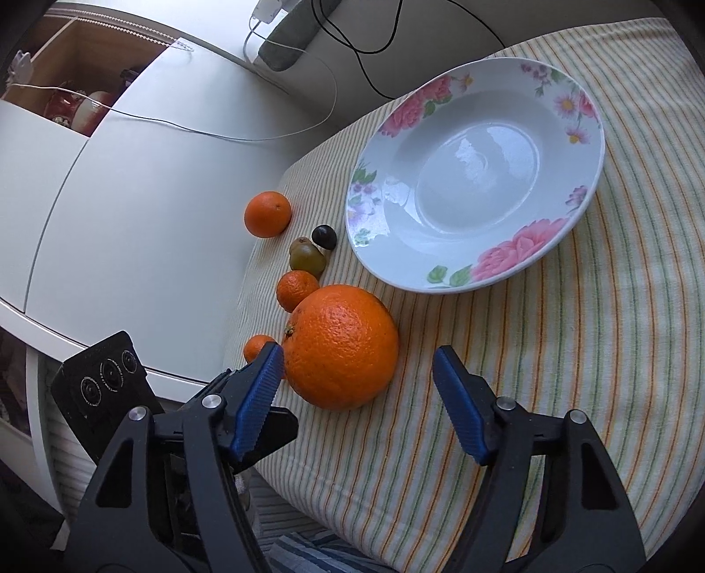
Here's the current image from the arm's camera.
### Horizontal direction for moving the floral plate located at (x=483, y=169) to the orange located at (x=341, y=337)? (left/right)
Left.

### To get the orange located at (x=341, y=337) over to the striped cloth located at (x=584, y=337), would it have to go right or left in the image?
Right.

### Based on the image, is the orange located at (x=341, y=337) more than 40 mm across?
Yes.

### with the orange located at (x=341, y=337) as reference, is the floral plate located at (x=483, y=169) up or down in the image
Up.

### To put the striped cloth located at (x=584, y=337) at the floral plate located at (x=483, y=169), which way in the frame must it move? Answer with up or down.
Up.

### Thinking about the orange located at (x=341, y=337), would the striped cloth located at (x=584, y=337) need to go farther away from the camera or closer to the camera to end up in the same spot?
Farther.

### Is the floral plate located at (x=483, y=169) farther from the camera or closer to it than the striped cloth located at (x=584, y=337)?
Farther.

